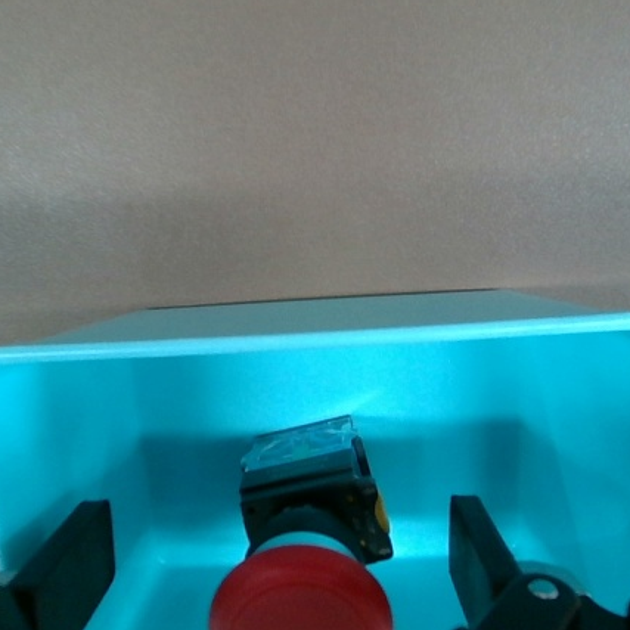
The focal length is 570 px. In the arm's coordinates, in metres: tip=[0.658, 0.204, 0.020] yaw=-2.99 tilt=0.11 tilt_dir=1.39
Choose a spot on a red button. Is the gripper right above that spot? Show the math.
Red button: at (303, 607)
Spot straight below the gripper: (293, 458)
Offset right in the image ≈ 0.008 m
Offset up in the image ≈ 0.009 m (as if seen from straight overhead; perspective puts the point's pixel below the landing spot)
Image right, in the arm's axes = (cos(yaw), sin(yaw)) = (cos(-2.99), sin(-2.99)) = (-0.989, -0.151)
Image up, in the arm's axes = (-sin(yaw), cos(yaw)) = (0.151, -0.989)
Move = offset right × image right + offset up × image up = 0.008 × (-0.989, -0.151) + 0.009 × (0.151, -0.989) = (-0.007, -0.010) m
Target = tip + move = (0.658, 0.204) + (-0.007, -0.010) = (0.651, 0.194) m
Distance to move = √((-0.007)² + (-0.010)²) = 0.012 m
Lined up (within 0.02 m)? 0.012 < 0.02, so yes
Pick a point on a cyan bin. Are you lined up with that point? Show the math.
Cyan bin: at (611, 424)
Spot straight below the gripper: (293, 458)
Offset right in the image ≈ 0.080 m
Offset up in the image ≈ 0.035 m
Image right, in the arm's axes = (cos(yaw), sin(yaw)) = (cos(-2.99), sin(-2.99)) = (-0.989, -0.151)
Image up, in the arm's axes = (-sin(yaw), cos(yaw)) = (0.151, -0.989)
Move = offset right × image right + offset up × image up = 0.080 × (-0.989, -0.151) + 0.035 × (0.151, -0.989) = (-0.074, -0.047) m
Target = tip + move = (0.658, 0.204) + (-0.074, -0.047) = (0.584, 0.157) m
Distance to move = √((-0.074)² + (-0.047)²) = 0.088 m
Lined up (within 0.02 m)? 0.088 ≥ 0.02, so no
